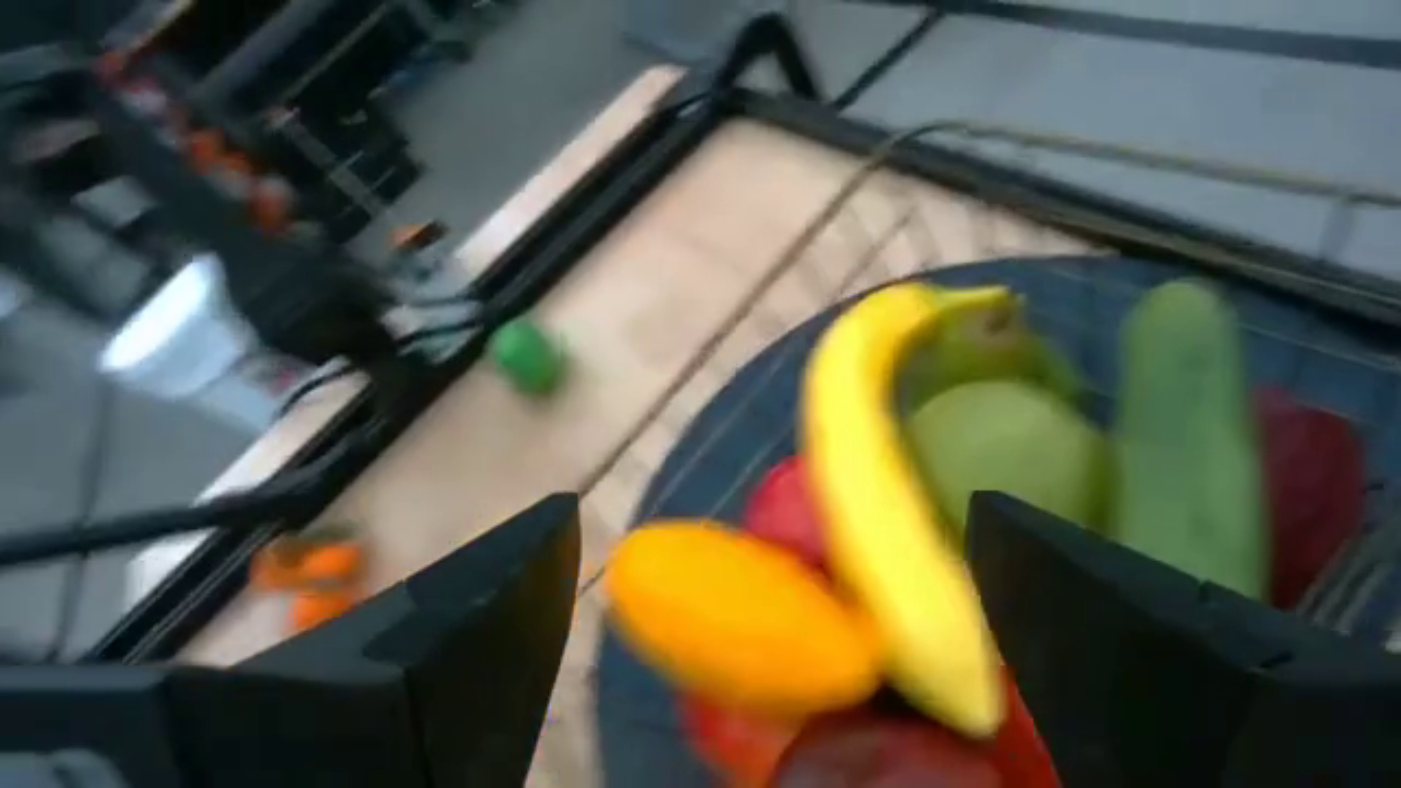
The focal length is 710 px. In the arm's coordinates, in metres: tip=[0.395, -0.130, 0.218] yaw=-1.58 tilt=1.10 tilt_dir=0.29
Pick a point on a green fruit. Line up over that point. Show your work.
Green fruit: at (999, 436)
Spot straight below the gripper: (963, 706)
Error right in the picture ≈ 0.028 m
Error up in the picture ≈ 0.079 m
Picture right, in the arm's axes = (cos(yaw), sin(yaw)) = (cos(-1.58), sin(-1.58)) = (-0.009, -1.000)
Picture up, in the arm's axes = (-sin(yaw), cos(yaw)) = (1.000, -0.009)
Move = error right × picture right + error up × picture up = 0.028 × (-0.009, -1.000) + 0.079 × (1.000, -0.009) = (0.079, -0.029) m
New position = tip + move = (0.395, -0.130) + (0.079, -0.029) = (0.474, -0.159) m
Length of the move = √(0.079² + (-0.029)²) = 0.084 m
Lined up before the move (within 0.02 m)? 0.084 ≥ 0.02, so no
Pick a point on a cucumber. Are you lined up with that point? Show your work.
Cucumber: at (1189, 502)
Spot straight below the gripper: (963, 706)
Error right in the picture ≈ 0.071 m
Error up in the picture ≈ 0.043 m
Picture right, in the arm's axes = (cos(yaw), sin(yaw)) = (cos(-1.58), sin(-1.58)) = (-0.009, -1.000)
Picture up, in the arm's axes = (-sin(yaw), cos(yaw)) = (1.000, -0.009)
Move = error right × picture right + error up × picture up = 0.071 × (-0.009, -1.000) + 0.043 × (1.000, -0.009) = (0.042, -0.071) m
New position = tip + move = (0.395, -0.130) + (0.042, -0.071) = (0.437, -0.201) m
Length of the move = √(0.042² + (-0.071)²) = 0.082 m
Lined up (within 0.02 m)? 0.082 ≥ 0.02, so no
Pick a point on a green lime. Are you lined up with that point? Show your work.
Green lime: at (528, 357)
Spot straight below the gripper: (963, 706)
Error right in the picture ≈ -0.259 m
Error up in the picture ≈ 0.281 m
Picture right, in the arm's axes = (cos(yaw), sin(yaw)) = (cos(-1.58), sin(-1.58)) = (-0.009, -1.000)
Picture up, in the arm's axes = (-sin(yaw), cos(yaw)) = (1.000, -0.009)
Move = error right × picture right + error up × picture up = -0.259 × (-0.009, -1.000) + 0.281 × (1.000, -0.009) = (0.283, 0.256) m
New position = tip + move = (0.395, -0.130) + (0.283, 0.256) = (0.678, 0.126) m
Length of the move = √(0.283² + 0.256²) = 0.382 m
Lined up (within 0.02 m)? 0.382 ≥ 0.02, so no
